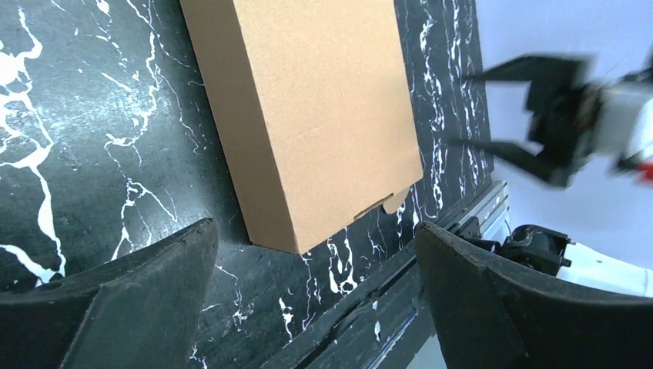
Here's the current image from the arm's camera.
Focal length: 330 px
The Euclidean distance from the gripper fingertips to the cardboard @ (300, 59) is 13 cm.
